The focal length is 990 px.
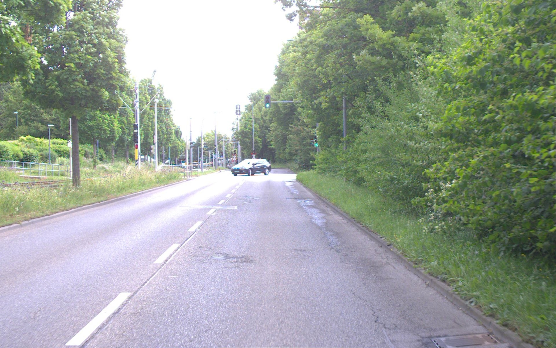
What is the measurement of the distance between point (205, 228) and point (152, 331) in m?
12.5

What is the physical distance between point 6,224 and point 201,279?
8.49 metres

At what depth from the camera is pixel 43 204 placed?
24.3 m

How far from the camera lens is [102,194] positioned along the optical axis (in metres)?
33.6

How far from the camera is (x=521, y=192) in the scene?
30.5 ft

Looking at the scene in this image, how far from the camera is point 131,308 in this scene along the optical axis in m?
10.1

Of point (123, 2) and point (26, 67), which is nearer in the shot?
point (26, 67)

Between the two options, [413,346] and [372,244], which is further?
[372,244]

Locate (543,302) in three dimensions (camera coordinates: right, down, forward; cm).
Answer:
(221, 108, 821)

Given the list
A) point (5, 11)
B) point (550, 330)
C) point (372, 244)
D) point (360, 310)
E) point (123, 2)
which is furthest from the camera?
point (123, 2)

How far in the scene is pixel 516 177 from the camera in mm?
9414

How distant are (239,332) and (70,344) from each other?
1.47m

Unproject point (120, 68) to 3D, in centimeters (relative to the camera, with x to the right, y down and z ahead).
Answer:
(-512, -334, 3263)

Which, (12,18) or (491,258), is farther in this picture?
(12,18)

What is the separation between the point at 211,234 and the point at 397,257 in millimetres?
5516

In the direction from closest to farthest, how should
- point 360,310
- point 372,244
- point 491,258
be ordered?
point 360,310, point 491,258, point 372,244

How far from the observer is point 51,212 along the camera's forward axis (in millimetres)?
23851

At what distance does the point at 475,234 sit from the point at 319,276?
7.03ft

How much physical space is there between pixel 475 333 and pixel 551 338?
4.83ft

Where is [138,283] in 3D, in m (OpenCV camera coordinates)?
(-1.66, 1.36, 11.97)

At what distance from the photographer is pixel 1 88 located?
22.9m

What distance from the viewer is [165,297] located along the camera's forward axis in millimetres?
10947

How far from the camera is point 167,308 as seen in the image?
1014 centimetres
